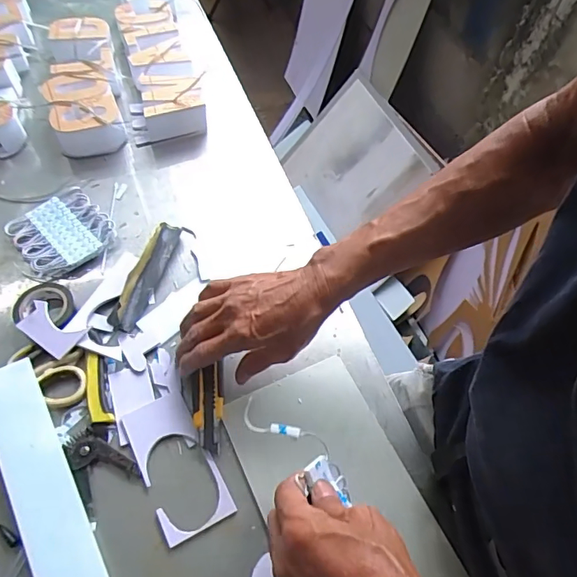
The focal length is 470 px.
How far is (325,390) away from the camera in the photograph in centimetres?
48.6

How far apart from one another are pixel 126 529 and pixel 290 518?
0.612ft

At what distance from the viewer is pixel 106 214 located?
57.5cm

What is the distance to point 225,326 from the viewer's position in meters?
0.426

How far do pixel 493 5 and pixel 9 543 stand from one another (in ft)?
4.240

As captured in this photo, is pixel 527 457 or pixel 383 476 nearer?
pixel 527 457

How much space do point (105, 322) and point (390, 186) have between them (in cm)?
105.1

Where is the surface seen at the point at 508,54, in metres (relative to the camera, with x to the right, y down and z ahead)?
(0.501, -0.532, 1.076)

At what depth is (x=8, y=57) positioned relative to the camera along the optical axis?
664mm

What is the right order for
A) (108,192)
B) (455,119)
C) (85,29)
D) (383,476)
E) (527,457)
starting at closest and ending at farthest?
(527,457) → (383,476) → (108,192) → (85,29) → (455,119)

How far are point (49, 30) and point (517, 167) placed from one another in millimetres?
702

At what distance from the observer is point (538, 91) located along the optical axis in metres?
1.028

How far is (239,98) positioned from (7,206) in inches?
13.29

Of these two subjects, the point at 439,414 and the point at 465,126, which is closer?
the point at 439,414

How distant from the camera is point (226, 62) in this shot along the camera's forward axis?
2.322 feet

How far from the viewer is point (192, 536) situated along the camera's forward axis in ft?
1.345

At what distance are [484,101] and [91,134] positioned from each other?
965 mm

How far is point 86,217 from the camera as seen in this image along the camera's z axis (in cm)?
57.0

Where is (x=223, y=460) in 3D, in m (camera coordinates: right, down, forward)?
(-0.061, 0.161, 0.443)

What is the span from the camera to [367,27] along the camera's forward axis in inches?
59.55

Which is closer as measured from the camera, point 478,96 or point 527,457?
point 527,457

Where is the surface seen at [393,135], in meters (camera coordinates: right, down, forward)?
(0.304, -0.443, 1.367)

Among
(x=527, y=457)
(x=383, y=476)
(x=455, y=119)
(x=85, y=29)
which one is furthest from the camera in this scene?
(x=455, y=119)
